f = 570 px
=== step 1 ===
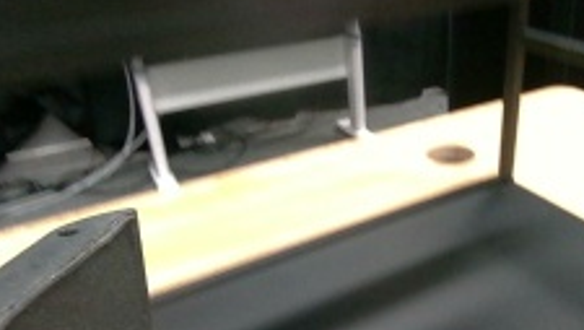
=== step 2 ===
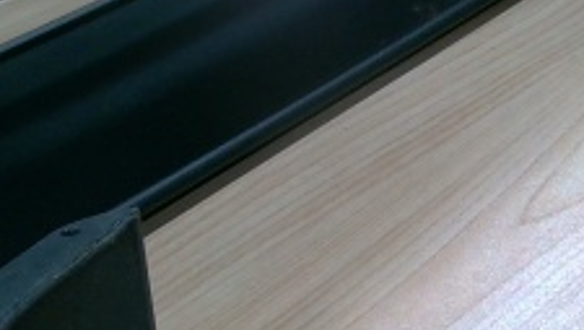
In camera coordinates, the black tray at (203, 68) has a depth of 35.1 centimetres.
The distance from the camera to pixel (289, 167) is 28.6 centimetres.
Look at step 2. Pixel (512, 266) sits 20.1 centimetres from the camera.
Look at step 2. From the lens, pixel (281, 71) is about 32.8 centimetres away.
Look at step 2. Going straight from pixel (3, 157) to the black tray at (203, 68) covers 12.0 centimetres.
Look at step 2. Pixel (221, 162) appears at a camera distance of 28.7 centimetres.
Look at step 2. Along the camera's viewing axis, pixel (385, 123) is 29.2 centimetres out.
